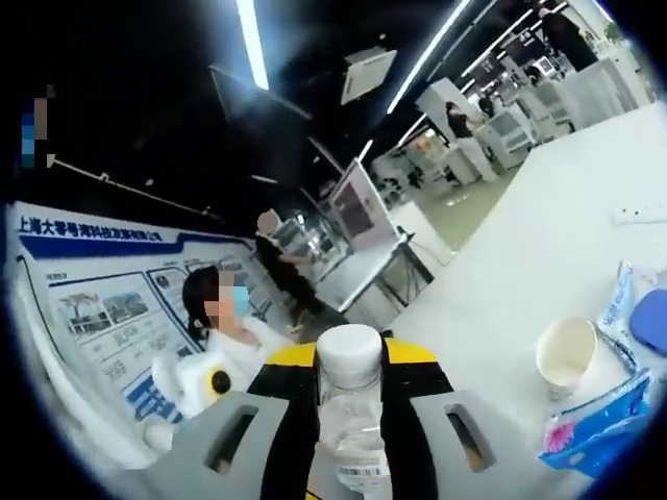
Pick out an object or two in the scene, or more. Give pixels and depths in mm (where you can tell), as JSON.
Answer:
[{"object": "white cap", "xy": [349, 351], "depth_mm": 94}, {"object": "paper cup", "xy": [567, 357]}]

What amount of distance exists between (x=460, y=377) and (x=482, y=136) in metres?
3.595

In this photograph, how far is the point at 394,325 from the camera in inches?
20.98

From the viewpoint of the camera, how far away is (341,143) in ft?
14.607

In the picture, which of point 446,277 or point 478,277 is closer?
point 478,277

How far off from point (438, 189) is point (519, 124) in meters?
2.709

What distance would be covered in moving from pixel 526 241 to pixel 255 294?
4058mm

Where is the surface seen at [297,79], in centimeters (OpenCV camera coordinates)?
(-64.2, -211.6, 223.3)

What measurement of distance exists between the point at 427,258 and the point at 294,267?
1324 millimetres

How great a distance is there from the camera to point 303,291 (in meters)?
2.219

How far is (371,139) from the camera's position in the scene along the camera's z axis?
15.234 ft

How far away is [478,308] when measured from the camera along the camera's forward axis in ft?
1.158

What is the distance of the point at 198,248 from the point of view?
2889 millimetres

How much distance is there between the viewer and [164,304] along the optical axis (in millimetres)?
1456

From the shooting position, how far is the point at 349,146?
4.607 m

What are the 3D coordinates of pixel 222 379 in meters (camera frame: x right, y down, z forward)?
(-0.104, 0.115, 0.136)

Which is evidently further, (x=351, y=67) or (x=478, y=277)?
(x=351, y=67)
